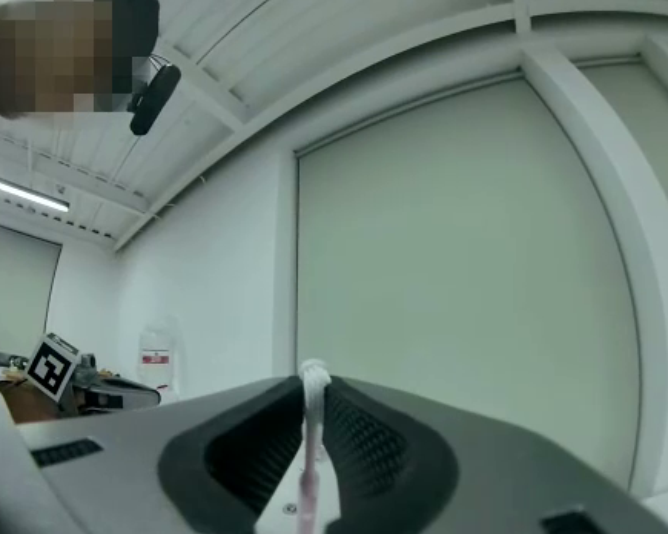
- Give me the depth of pixel (160, 126).
A) 1.42 m
B) 2.13 m
C) 0.95 m
D) 0.64 m
- A
- Give me the depth of pixel (206, 59).
A) 1.89 m
B) 1.02 m
C) 0.55 m
D) 0.30 m
- B
- Give me the depth of pixel (390, 131).
A) 2.53 m
B) 10.42 m
C) 1.25 m
D) 5.13 m
- C
- Give me the depth of pixel (175, 284).
A) 0.69 m
B) 1.09 m
C) 1.72 m
- C
- Give me the depth of pixel (228, 88).
A) 2.41 m
B) 1.25 m
- B
